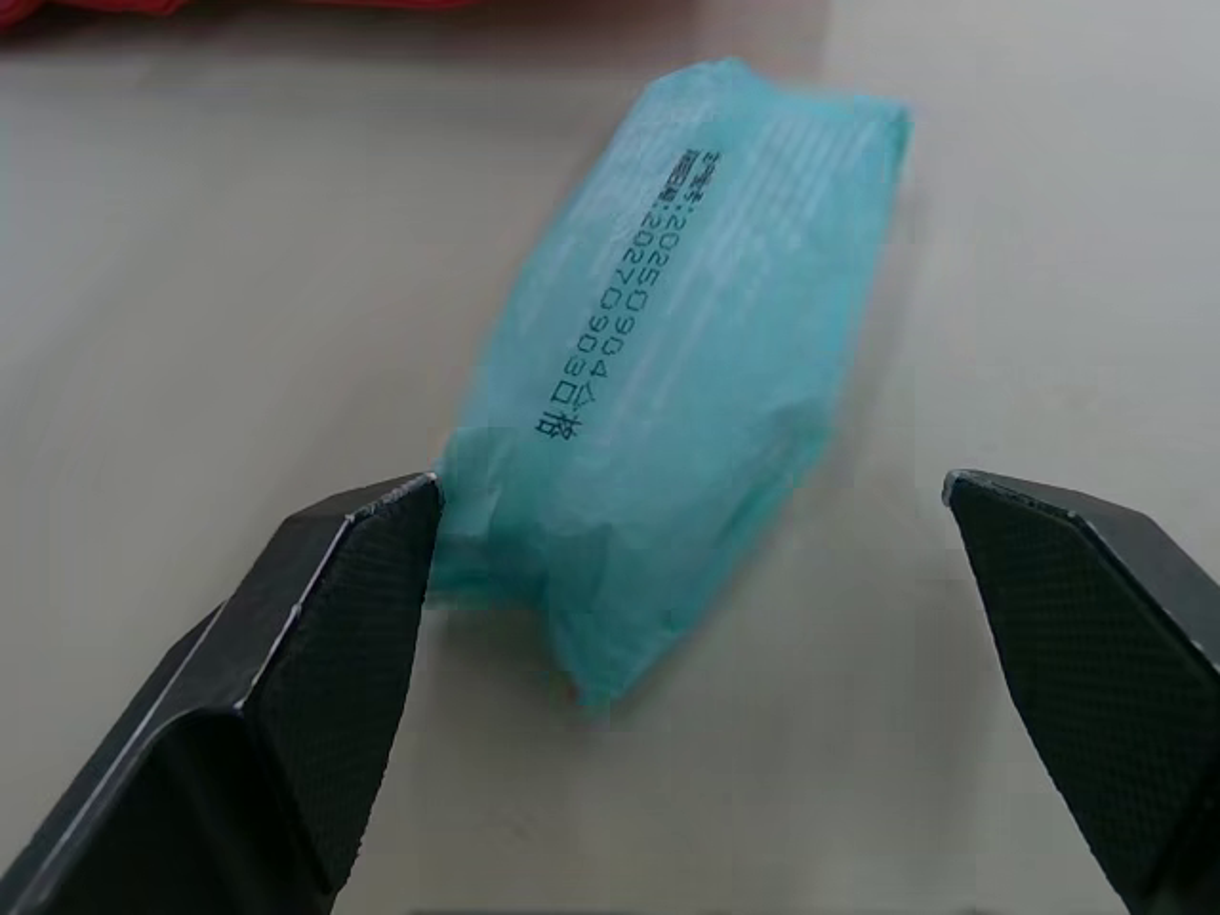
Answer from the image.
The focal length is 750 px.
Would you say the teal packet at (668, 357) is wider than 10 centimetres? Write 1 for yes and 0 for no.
0
